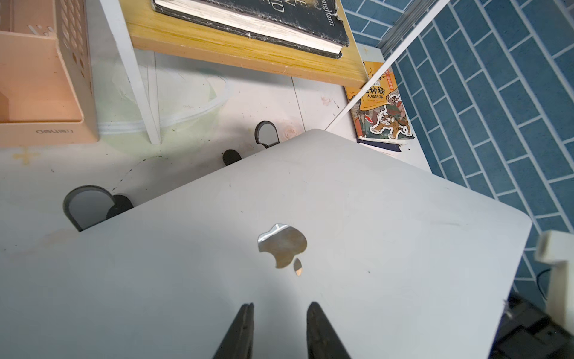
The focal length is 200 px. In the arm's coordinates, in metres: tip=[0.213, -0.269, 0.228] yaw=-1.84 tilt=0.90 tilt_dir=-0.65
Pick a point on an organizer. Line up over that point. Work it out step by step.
Organizer: at (53, 131)
Going straight down, the gripper lands at: (216, 281)
Offset right in the picture ≈ -0.201 m
Offset up in the picture ≈ 0.156 m
Picture right, in the arm's axes = (cos(yaw), sin(yaw)) = (cos(-1.84), sin(-1.84)) = (-0.266, -0.964)
Picture up, in the arm's axes = (-sin(yaw), cos(yaw)) = (0.964, -0.266)
Move = offset right × picture right + offset up × picture up = -0.201 × (-0.266, -0.964) + 0.156 × (0.964, -0.266) = (0.204, 0.152) m
New position = tip + move = (0.213, -0.269) + (0.204, 0.152) = (0.417, -0.117) m
Distance to move = √(0.204² + 0.152²) = 0.254 m
Lined up before the move (within 0.02 m)? 0.254 ≥ 0.02, so no
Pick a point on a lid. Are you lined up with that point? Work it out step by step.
Lid: at (372, 233)
Going straight down, the gripper lands at: (216, 281)
Offset right in the picture ≈ 0.088 m
Offset up in the picture ≈ 0.039 m
Picture right, in the arm's axes = (cos(yaw), sin(yaw)) = (cos(-1.84), sin(-1.84)) = (-0.266, -0.964)
Picture up, in the arm's axes = (-sin(yaw), cos(yaw)) = (0.964, -0.266)
Move = offset right × picture right + offset up × picture up = 0.088 × (-0.266, -0.964) + 0.039 × (0.964, -0.266) = (0.014, -0.095) m
New position = tip + move = (0.213, -0.269) + (0.014, -0.095) = (0.227, -0.364) m
Distance to move = √(0.014² + (-0.095)²) = 0.096 m
Lined up (within 0.02 m)? 0.096 ≥ 0.02, so no
